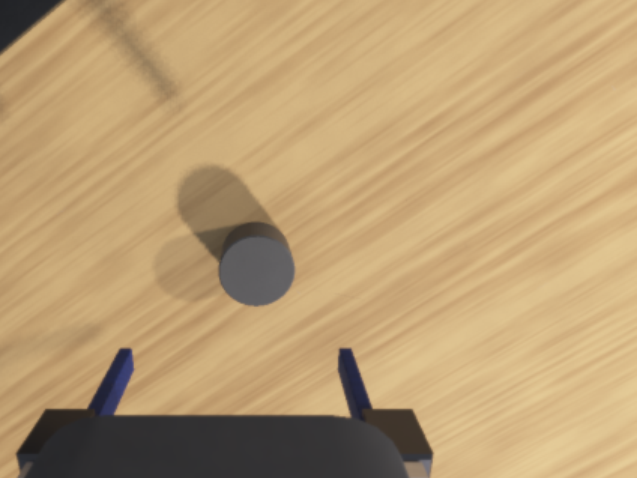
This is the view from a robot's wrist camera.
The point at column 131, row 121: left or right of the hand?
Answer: left
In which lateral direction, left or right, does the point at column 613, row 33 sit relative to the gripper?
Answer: right
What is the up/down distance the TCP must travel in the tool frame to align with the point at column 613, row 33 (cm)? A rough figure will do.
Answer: up: 13 centimeters
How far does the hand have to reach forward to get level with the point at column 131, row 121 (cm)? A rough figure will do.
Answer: about 8 centimeters
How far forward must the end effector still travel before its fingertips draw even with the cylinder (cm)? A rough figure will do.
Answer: about 5 centimeters
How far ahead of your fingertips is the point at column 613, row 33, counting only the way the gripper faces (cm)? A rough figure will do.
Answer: about 9 centimeters
